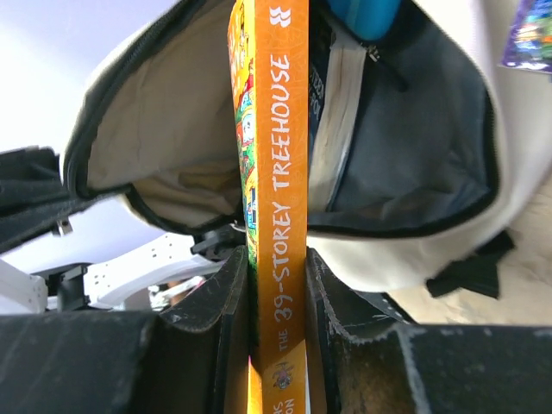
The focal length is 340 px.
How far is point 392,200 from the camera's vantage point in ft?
0.919

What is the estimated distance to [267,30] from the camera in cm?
10.1

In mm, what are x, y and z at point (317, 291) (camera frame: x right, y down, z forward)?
(10, 22, 95)

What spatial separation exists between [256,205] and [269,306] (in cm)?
3.5

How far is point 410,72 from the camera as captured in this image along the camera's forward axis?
0.244 meters

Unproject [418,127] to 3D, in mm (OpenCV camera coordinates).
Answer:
(99, -62, 246)

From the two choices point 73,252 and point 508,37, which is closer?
point 508,37

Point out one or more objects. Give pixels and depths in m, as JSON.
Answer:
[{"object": "book", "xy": [280, 190], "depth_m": 0.113}]

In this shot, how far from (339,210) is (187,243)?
25.0 cm

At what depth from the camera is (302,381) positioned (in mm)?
128

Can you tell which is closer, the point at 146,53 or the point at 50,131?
the point at 146,53

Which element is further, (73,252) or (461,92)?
(73,252)

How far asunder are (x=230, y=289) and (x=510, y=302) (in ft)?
0.666

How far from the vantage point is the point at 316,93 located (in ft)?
1.003

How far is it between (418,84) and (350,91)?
0.066 metres

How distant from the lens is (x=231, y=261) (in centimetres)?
12.1

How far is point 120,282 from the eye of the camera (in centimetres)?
50.5

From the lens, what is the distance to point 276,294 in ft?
0.388
